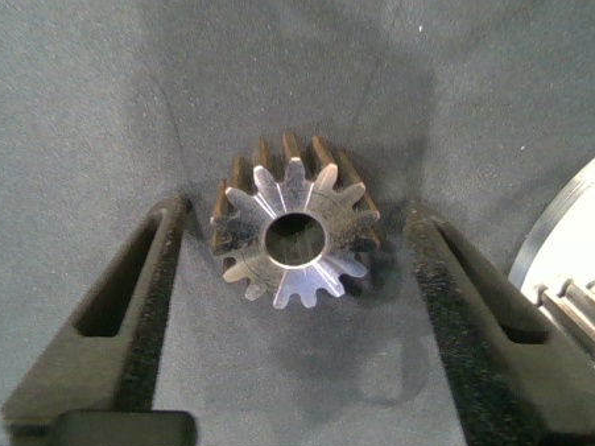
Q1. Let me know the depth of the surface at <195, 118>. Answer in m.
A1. 0.117 m

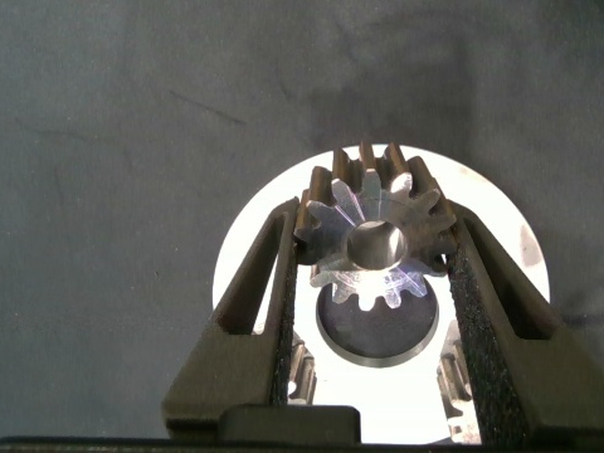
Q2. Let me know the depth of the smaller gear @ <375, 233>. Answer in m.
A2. 0.112 m

